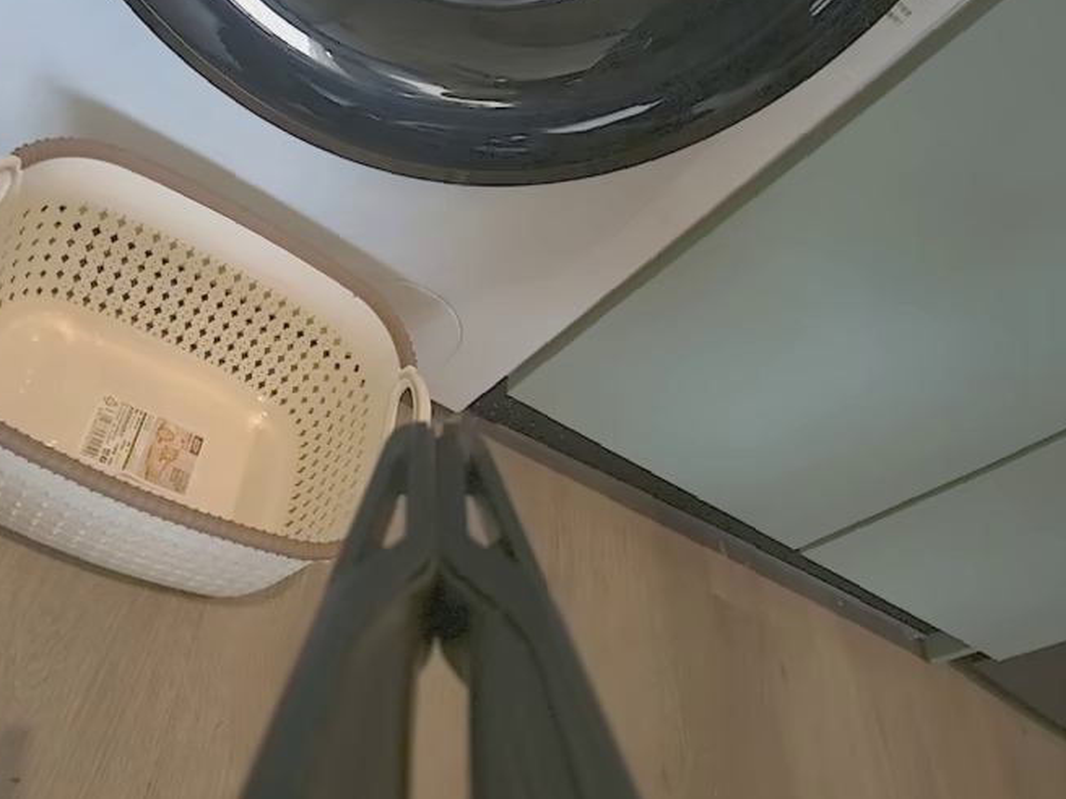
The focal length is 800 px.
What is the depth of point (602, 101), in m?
0.448
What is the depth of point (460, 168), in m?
0.483
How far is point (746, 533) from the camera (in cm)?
84.9
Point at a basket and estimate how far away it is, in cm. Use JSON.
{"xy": [158, 367], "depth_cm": 60.9}
